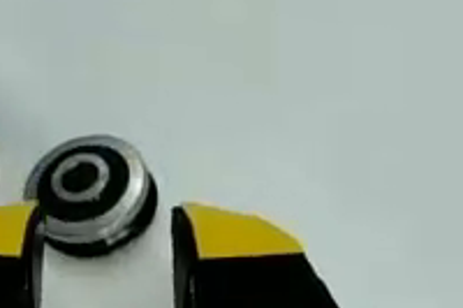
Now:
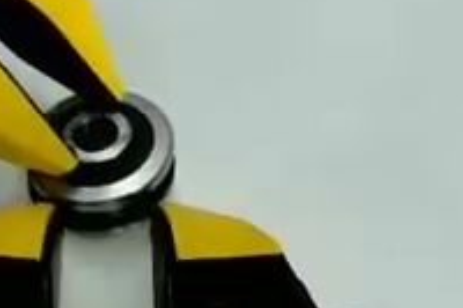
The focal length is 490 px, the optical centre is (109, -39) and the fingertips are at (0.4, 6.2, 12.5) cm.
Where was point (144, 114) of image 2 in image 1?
[122, 148]
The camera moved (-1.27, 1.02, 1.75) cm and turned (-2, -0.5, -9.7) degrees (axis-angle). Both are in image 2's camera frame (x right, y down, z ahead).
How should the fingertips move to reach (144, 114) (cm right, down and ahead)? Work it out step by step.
In image 1: (122, 148)
Lens distortion: noticeable, but triangulation still works here
With the camera's turn undone = (122, 148) rotated by (2, 0.5, 9.7) degrees = (96, 129)
Shift in x = 96 - 144 = -48 px
Pixels from centre = 96 - 109 = -13 px
Depth = (focal length * move right - pixels from centre * move ahead) / shift = (490 * (-1.27) - (-13) * 1.75) / (-48) = (-622.3 - (-22.75)) / (-48) = -599.55 / (-48) = 12.5 cm
Right of the camera ~ 0.9 cm
Down from the camera ~ 4.1 cm
Offset = (right, down, depth) - fingertips = (0.9, 4.1, 12.5) - (0.4, 6.2, 12.5) = (0.5, -2.1, 0.0) cm
If I closed now, would that point be between the fingertips? no
